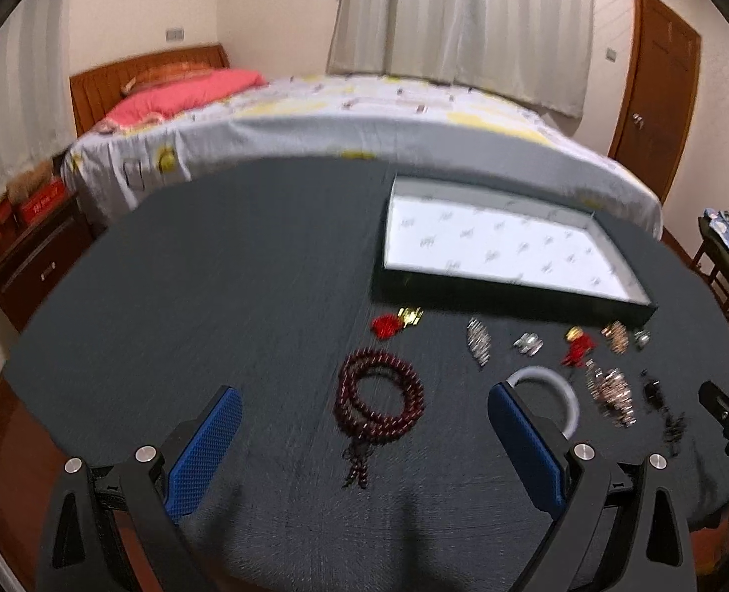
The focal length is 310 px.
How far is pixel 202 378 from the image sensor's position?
20.4 cm

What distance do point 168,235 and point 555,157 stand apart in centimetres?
75.5

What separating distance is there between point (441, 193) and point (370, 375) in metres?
0.30

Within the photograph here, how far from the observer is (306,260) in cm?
31.2

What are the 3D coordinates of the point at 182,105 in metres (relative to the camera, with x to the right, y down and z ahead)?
(-0.700, -0.741, 0.853)

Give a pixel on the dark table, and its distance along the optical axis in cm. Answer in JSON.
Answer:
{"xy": [211, 294], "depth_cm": 27.2}

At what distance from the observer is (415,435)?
0.599ft

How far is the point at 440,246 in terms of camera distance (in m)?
0.33

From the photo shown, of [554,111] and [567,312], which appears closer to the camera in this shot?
[567,312]

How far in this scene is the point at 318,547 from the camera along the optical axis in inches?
5.03

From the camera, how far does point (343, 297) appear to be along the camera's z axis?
0.27m

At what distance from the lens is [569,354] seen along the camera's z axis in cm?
22.5

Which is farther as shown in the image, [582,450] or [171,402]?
[171,402]

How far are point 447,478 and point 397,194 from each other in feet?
1.18

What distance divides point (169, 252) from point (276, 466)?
0.29 metres

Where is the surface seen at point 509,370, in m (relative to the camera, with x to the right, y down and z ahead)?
(0.116, 0.059, 0.219)

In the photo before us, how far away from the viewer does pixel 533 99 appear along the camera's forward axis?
142.0cm

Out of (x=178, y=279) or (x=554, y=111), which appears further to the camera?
(x=554, y=111)
